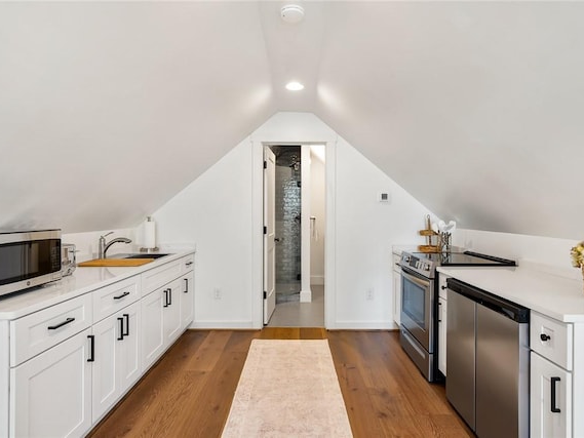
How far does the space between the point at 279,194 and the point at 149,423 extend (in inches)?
142

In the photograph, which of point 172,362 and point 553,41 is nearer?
point 553,41

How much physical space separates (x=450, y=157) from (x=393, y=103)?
0.53 m

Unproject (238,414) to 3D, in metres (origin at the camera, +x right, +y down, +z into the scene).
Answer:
(-0.33, 1.20, 2.10)

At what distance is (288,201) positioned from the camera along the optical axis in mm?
5224

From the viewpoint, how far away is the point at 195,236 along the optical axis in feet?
11.9

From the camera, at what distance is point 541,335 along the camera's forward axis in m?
1.39

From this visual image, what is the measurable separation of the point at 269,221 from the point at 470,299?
2.54 metres

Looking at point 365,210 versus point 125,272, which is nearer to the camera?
point 125,272

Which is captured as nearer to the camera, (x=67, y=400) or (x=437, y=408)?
(x=67, y=400)

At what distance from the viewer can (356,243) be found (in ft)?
11.8

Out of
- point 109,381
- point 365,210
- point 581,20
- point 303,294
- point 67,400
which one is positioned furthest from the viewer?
point 303,294

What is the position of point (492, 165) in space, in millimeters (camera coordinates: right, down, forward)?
(1174, -313, 1982)

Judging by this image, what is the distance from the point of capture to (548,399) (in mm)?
1355

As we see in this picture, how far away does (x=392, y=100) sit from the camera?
85.1 inches

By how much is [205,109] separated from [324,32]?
0.98m

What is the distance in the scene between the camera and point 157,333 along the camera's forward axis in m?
2.73

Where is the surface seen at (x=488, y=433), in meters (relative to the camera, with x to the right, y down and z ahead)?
(0.98, 1.07, 1.69)

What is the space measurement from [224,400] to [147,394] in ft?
1.79

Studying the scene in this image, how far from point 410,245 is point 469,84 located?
7.33 feet

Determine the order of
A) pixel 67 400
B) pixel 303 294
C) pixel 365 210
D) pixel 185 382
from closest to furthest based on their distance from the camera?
1. pixel 67 400
2. pixel 185 382
3. pixel 365 210
4. pixel 303 294

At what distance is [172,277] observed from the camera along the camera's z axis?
3.08 meters

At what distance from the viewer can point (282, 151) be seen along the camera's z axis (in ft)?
17.3
